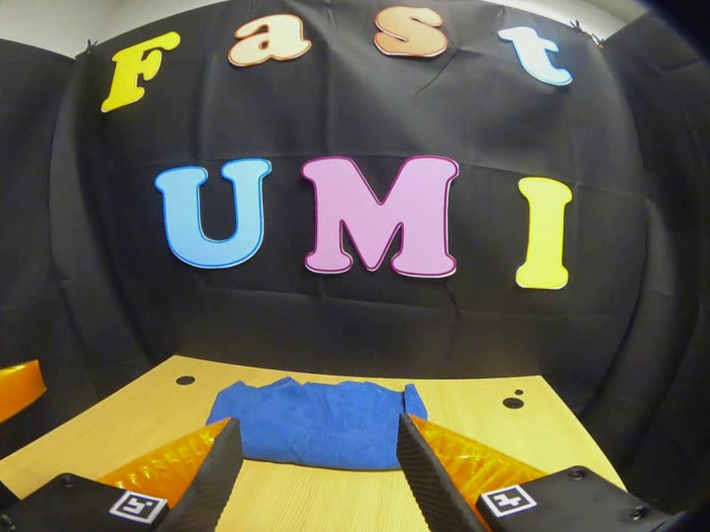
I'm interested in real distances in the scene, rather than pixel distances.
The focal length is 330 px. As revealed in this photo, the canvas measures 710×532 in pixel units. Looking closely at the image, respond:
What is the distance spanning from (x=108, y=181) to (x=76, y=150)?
0.645ft

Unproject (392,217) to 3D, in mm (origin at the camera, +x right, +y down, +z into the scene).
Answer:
(87, -126, 733)

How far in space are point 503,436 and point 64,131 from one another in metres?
1.51

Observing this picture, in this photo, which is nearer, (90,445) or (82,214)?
(90,445)

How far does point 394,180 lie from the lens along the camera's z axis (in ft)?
2.37

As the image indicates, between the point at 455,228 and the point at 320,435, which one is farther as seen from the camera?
the point at 455,228

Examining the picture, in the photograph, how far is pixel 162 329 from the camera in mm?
859

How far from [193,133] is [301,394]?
81.2 centimetres

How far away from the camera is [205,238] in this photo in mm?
765

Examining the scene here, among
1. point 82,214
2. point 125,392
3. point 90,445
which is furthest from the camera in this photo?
point 82,214

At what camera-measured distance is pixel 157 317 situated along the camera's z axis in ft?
2.78

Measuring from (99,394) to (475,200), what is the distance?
1328mm

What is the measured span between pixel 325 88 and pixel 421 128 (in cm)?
26.2

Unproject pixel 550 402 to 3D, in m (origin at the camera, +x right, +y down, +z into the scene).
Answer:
(0.523, 0.378, 0.657)

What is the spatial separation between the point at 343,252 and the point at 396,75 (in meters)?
0.54

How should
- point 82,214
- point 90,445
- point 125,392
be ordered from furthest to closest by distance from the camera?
point 82,214
point 125,392
point 90,445

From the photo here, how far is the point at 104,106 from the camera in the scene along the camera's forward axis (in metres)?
0.70

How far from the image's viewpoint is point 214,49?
0.67m

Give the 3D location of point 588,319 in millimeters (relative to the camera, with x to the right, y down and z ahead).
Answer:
(683, 155, 747)

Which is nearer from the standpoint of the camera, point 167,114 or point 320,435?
point 320,435

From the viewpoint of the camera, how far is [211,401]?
2.182 ft

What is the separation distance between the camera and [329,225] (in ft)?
2.47

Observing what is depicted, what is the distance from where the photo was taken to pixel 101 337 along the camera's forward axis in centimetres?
78.7
